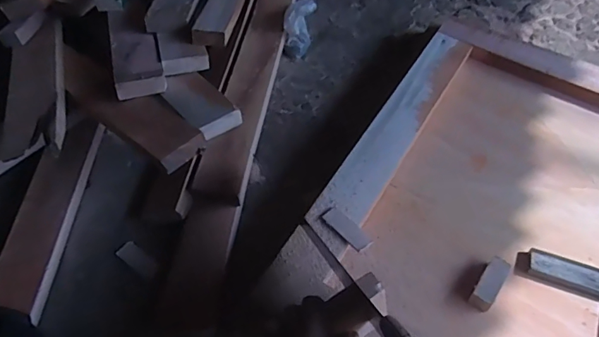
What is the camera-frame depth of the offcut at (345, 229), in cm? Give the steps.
Opposite edges: (326, 210), (367, 246)
Physical span across the line of sight ~ 8.1 cm
Apparent span = sqrt((367 - 326)**2 + (246 - 210)**2) = 55 px
Focal length ~ 480 px
Depth = focal length * physical span / apparent span = 480 * 8.1 / 55 = 70.7 cm
